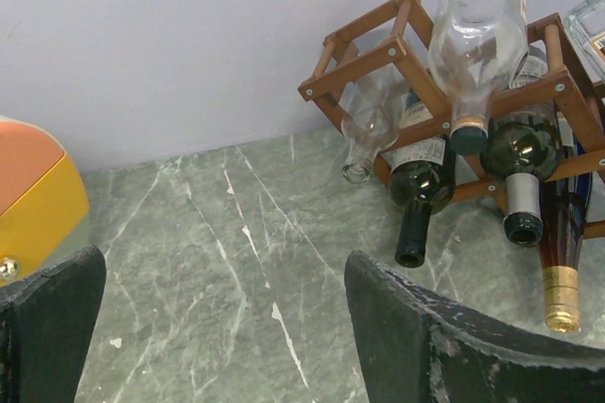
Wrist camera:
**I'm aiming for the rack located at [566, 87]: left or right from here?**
right

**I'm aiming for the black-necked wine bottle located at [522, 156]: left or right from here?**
right

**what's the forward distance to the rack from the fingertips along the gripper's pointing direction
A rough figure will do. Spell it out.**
twenty-five centimetres

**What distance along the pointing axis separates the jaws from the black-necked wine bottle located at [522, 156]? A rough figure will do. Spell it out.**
twenty-two centimetres

